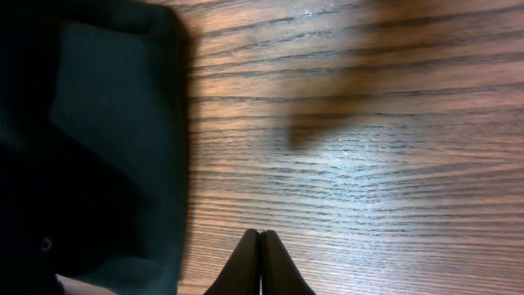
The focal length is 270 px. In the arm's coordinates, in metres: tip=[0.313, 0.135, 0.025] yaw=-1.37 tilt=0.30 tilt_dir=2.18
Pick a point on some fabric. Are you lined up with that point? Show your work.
Fabric: at (93, 134)
Spot straight below the gripper: (279, 185)
Error right in the image ≈ -0.088 m
Error up in the image ≈ 0.018 m
Image right, in the arm's axes = (cos(yaw), sin(yaw)) = (cos(-1.37), sin(-1.37)) = (0.199, -0.980)
Image up, in the arm's axes = (-sin(yaw), cos(yaw)) = (0.980, 0.199)
Move = error right · image right + error up · image up = -0.088 · (0.199, -0.980) + 0.018 · (0.980, 0.199) = (0.000, 0.090) m
Goal = tip + move = (0.313, 0.135) + (0.000, 0.090) = (0.313, 0.225) m
Distance to move = √(0.000² + 0.090²) = 0.090 m
Lined up (within 0.02 m)? 0.090 ≥ 0.02, so no
